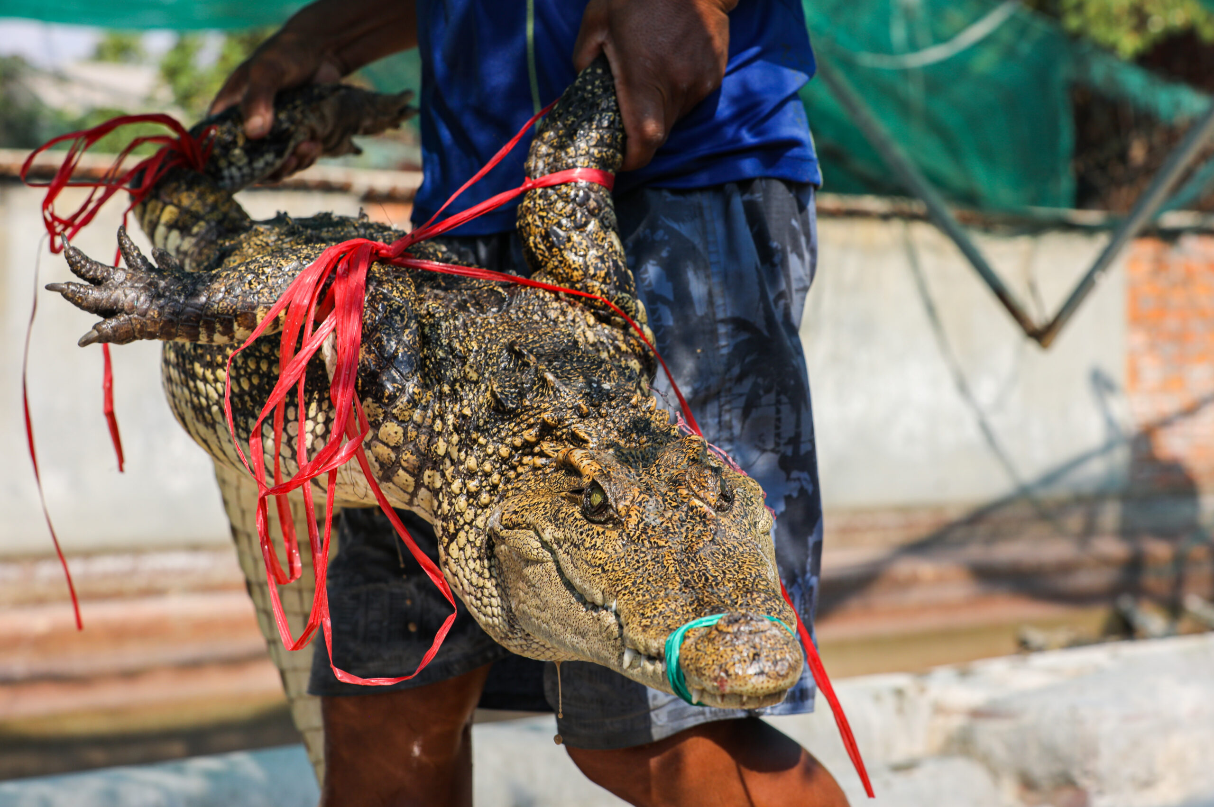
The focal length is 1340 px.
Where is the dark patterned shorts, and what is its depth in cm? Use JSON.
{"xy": [737, 408], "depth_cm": 114.3}
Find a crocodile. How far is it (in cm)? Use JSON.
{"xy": [478, 398], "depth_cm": 94.5}
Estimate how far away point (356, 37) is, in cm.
135.9
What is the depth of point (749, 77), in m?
1.128
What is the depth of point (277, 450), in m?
0.997
